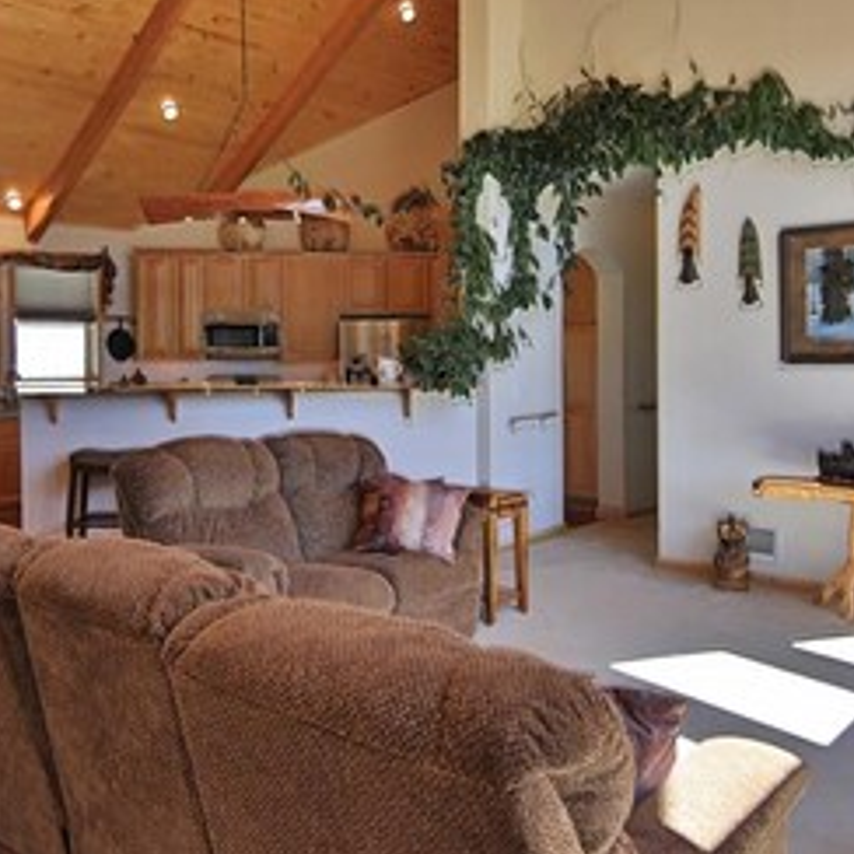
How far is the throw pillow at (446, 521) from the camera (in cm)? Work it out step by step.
Endpoints: (450, 483), (435, 557)
Physical size ≈ 34.7 cm
Apparent size = √((450 − 435)² + (557 − 483)²) = 76 px
Focal length ≈ 940 px
Distance = focal length × physical size / apparent size = 940 × 34.7 / 76 = 429.2 cm
